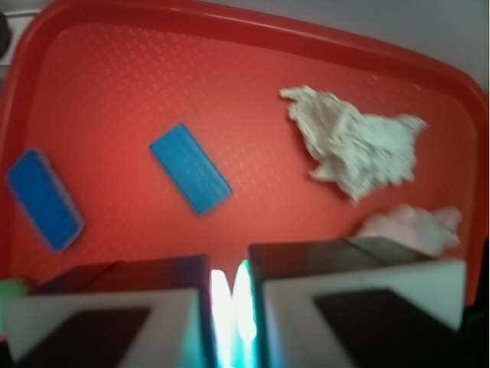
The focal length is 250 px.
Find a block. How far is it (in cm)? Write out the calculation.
Location: (190, 169)
Endpoints: (165, 134), (217, 205)
Apparent size = √((217 − 165)² + (205 − 134)²) = 88 px
Real size ≈ 6.1 cm
Depth = focal length × real size ÷ apparent size = 250 × 6.1 ÷ 88 = 17.3 cm
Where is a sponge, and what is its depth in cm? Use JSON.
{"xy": [45, 199], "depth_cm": 16.6}
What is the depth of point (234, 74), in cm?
18.8
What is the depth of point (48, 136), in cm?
18.0
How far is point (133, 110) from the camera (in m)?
0.184
